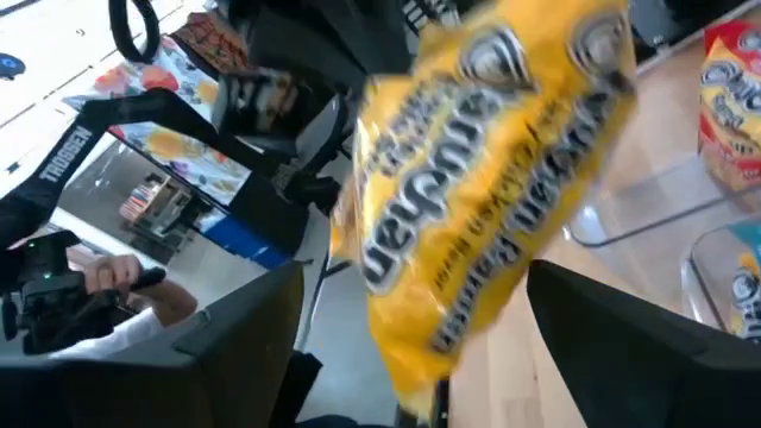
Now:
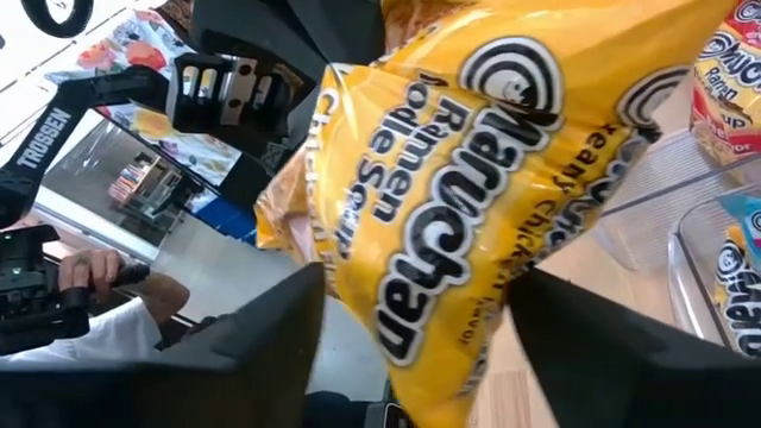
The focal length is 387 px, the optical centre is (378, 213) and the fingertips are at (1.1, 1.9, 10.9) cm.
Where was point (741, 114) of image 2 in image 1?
[749, 141]
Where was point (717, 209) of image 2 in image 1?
[729, 237]
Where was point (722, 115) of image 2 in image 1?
[730, 142]
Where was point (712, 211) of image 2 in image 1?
[725, 238]
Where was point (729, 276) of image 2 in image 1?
[744, 304]
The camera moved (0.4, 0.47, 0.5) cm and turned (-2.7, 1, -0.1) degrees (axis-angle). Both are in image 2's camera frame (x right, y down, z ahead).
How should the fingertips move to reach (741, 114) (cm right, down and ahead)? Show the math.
Same point in image 1: (749, 141)
Lens distortion: small
Without the rotation = (749, 141) rotated by (2.7, -1, 0.1) degrees = (740, 124)
Parallax in y = 124 - 114 = 10 px
Pixels from centre = 124 - 213 = -89 px
Depth = (focal length × move down - pixels from centre × move ahead) / parallax = (387 × 0.47 - (-89) × 0.5) / 10 = (181.89 - (-44.5)) / 10 = 226.39 / 10 = 22.6 cm
Right of the camera ≈ 21.4 cm
Down from the camera ≈ -5.8 cm
From the fingertips = (right, down, depth) - fingertips = (21.4, -5.8, 22.6) - (1.1, 1.9, 10.9) = (20.3, -7.7, 11.7) cm
If I closed now, would that point be between the fingertips? no
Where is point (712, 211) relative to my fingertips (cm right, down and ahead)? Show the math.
Same point in image 1: (725, 238)
Lens distortion: small
Without the rotation = (725, 238) rotated by (2.7, -1, 0.1) degrees = (712, 220)
Parallax in y = 220 - 211 = 9 px, too small to triangulate
Depth by eye ≈ 19.9 cm
Right of the camera ≈ 17.4 cm
Down from the camera ≈ -0.1 cm
From the fingertips = (right, down, depth) - fingertips = (17.4, -0.1, 19.9) - (1.1, 1.9, 10.9) = (16.3, -2.0, 9.0) cm
If I closed now, would that point be between the fingertips? no
